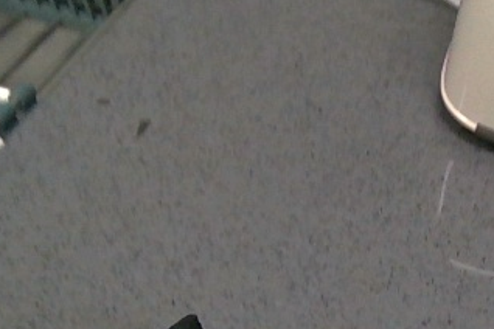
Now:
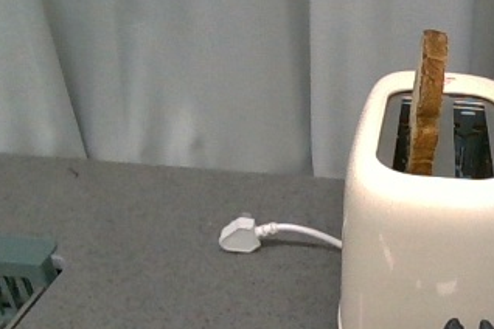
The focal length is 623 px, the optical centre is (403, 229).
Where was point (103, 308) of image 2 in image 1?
[195, 24]
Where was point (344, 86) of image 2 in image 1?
out of view
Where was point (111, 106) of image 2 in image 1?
out of view
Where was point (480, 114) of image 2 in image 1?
out of view
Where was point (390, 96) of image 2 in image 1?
out of view
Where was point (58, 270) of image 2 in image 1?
out of view
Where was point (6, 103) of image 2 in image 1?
out of view
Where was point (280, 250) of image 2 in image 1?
out of view
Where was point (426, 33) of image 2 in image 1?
out of view
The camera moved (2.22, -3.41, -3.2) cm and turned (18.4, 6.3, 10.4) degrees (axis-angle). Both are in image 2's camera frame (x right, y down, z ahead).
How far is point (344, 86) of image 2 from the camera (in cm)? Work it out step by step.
Match in image 1: out of view, so can't triangulate
Depth ≈ 67.3 cm
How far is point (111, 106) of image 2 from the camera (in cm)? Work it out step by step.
Match in image 1: out of view, so can't triangulate
Depth ≈ 71.9 cm
